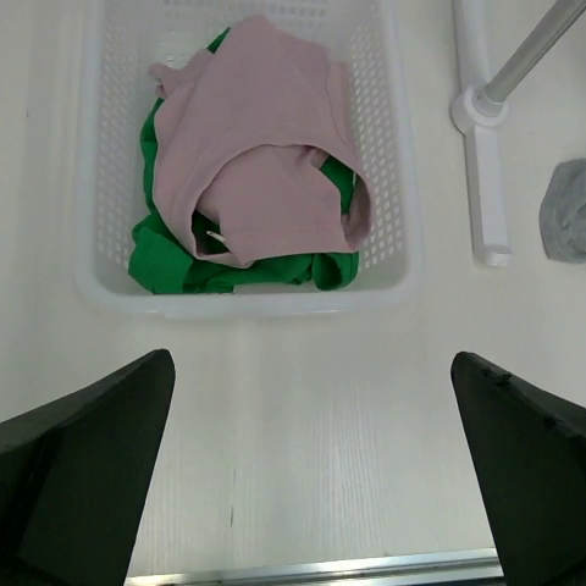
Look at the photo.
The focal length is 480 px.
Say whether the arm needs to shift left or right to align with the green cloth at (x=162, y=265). Left for the green cloth at (x=162, y=265).
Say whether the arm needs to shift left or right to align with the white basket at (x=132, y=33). Left for the white basket at (x=132, y=33).
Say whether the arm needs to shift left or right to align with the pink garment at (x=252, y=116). Left for the pink garment at (x=252, y=116).
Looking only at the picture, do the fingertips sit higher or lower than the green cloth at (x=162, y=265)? In the picture, the fingertips appear lower than the green cloth at (x=162, y=265).
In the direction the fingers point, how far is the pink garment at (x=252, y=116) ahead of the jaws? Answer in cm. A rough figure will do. 29 cm more.
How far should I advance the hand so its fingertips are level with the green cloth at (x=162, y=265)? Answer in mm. 177 mm.
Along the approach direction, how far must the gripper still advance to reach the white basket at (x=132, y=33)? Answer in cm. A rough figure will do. Roughly 40 cm.
